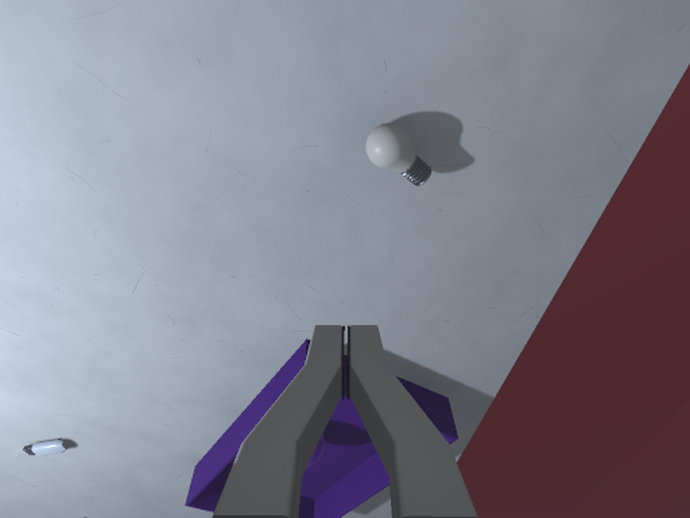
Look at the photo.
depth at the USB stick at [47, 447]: 0.426 meters
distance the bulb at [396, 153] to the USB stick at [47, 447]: 0.455 meters
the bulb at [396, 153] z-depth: 0.228 meters
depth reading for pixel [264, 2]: 0.205 meters
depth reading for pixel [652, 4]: 0.209 meters
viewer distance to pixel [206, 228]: 0.283 meters
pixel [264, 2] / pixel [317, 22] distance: 0.027 meters
